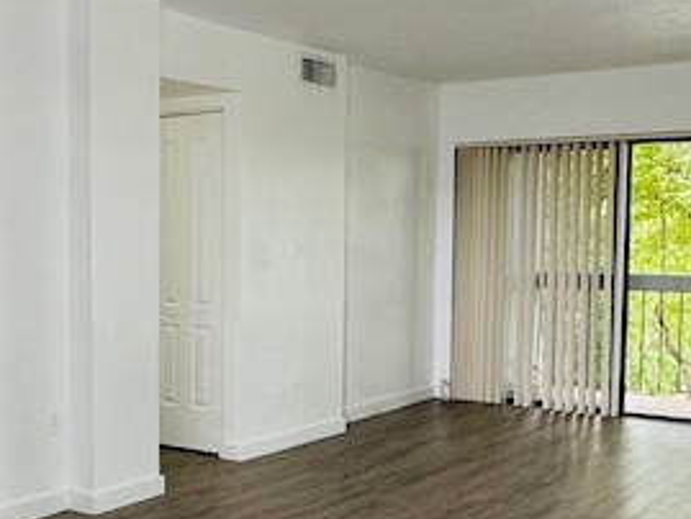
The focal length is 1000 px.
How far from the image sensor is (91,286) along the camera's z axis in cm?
503

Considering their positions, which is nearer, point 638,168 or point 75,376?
point 75,376

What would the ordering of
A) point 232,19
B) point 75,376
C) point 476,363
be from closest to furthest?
point 75,376
point 232,19
point 476,363

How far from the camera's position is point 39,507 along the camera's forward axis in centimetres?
490

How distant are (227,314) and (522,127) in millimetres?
3447

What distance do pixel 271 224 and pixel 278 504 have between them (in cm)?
199

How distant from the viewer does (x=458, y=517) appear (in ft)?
17.5

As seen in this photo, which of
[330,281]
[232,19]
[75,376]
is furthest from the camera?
[330,281]

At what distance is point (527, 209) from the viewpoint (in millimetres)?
8840

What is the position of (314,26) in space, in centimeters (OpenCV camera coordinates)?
(-21, -142, 630)

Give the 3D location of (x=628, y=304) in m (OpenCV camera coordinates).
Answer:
(2.21, 0.37, 8.60)

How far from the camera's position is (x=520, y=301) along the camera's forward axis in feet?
29.1

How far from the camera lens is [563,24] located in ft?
21.3

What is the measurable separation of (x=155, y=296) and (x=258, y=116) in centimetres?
159

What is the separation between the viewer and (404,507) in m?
5.49

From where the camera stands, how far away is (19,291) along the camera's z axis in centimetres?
480

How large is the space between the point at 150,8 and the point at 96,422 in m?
2.21

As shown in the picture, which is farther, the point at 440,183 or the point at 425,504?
the point at 440,183

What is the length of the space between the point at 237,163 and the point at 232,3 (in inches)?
43.1

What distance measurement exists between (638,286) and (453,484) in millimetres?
3308

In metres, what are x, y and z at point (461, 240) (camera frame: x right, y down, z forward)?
(0.96, -0.16, 9.05)

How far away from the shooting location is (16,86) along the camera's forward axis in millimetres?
4773

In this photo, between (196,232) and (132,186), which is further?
(196,232)
